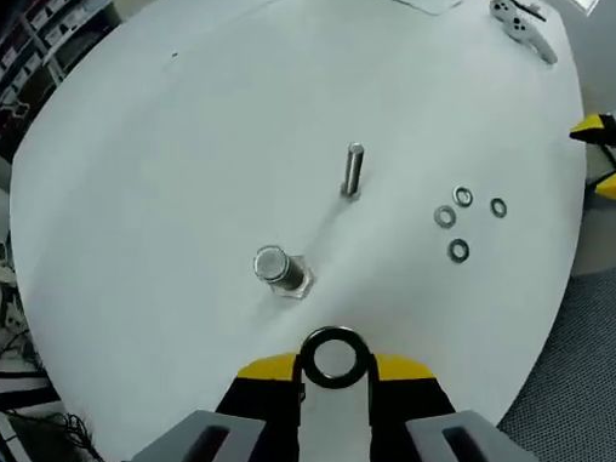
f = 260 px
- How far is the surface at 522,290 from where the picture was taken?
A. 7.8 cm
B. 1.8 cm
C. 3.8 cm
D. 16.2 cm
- D
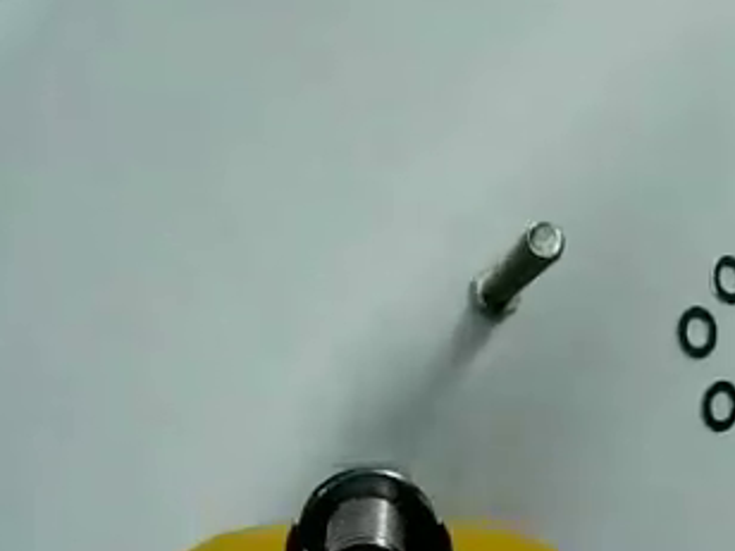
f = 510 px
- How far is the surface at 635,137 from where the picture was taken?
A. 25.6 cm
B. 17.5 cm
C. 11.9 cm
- B
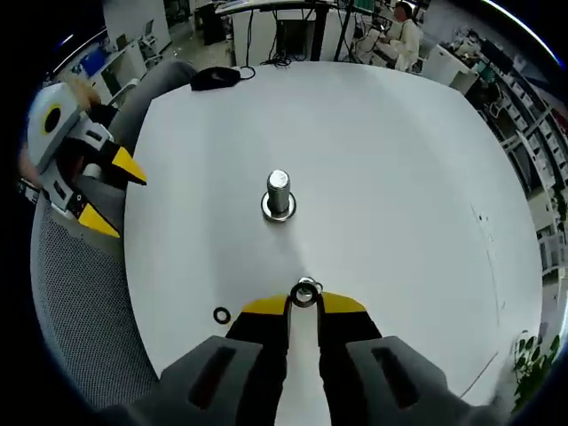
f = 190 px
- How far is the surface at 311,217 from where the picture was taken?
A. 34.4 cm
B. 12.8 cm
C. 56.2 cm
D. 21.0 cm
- D
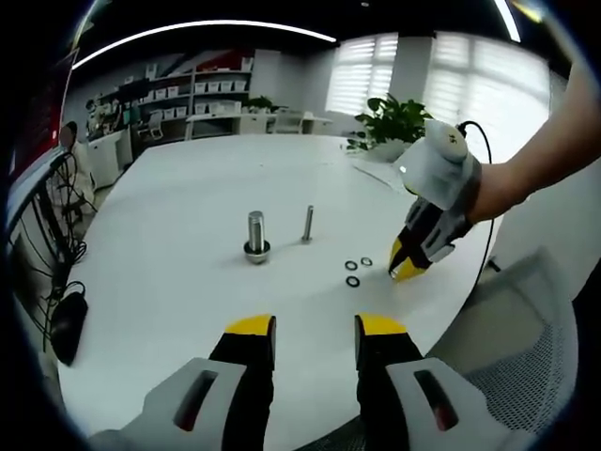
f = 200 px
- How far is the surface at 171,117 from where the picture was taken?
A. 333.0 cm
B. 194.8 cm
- A
